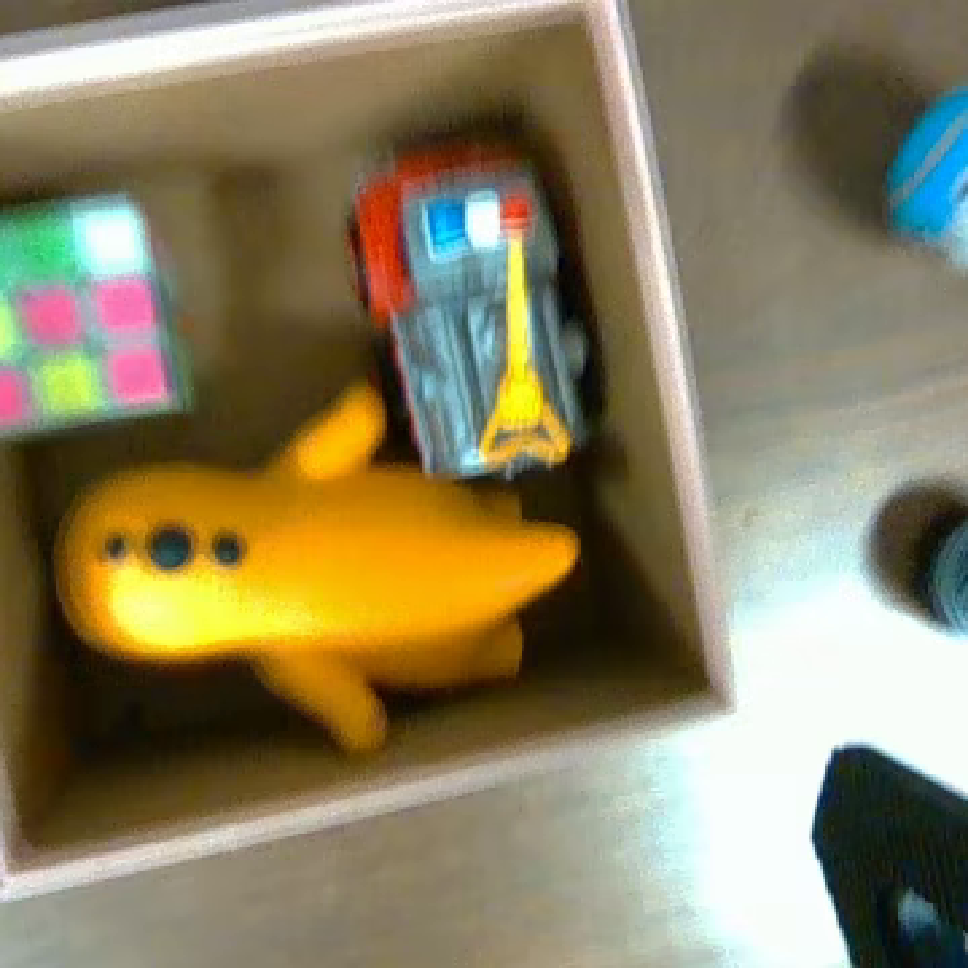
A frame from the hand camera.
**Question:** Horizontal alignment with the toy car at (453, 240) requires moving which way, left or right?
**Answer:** Right.

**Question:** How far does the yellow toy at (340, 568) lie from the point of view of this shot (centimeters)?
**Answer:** 24.5 cm.

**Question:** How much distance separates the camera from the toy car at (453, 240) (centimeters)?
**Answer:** 23.8 cm.

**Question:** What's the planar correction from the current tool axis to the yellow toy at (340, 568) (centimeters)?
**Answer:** 2.0 cm left; 5.6 cm down.

